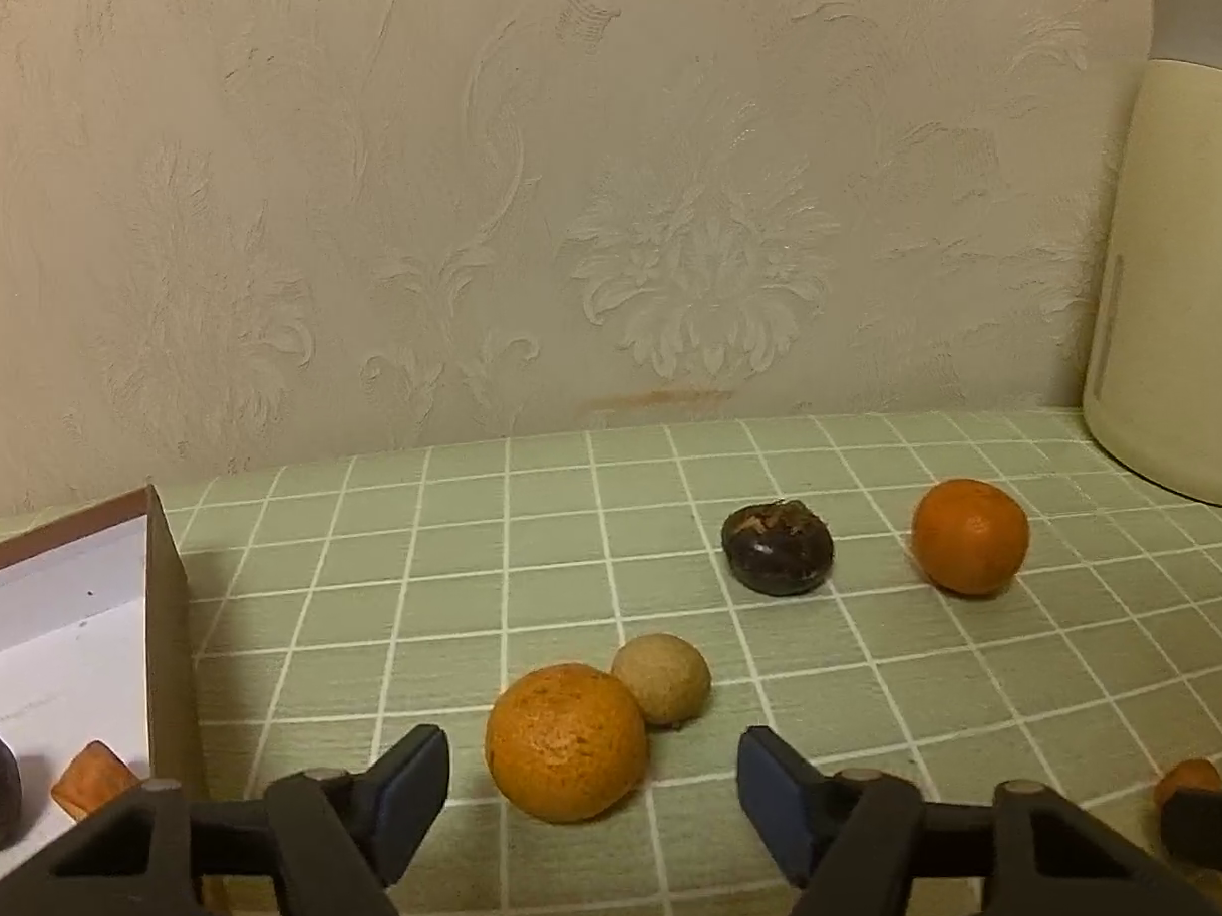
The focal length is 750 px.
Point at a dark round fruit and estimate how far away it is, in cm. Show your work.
Pixel: (779, 547)
Opposite edges: (723, 548), (833, 548)
Span in pixels = 833 - 723 = 110 px
Actual span ≈ 3.8 cm
Depth = focal length * actual span / span in pixels = 750 * 3.8 / 110 = 25.9 cm
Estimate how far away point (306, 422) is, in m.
0.37
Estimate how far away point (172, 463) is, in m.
0.37
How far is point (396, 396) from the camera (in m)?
0.37
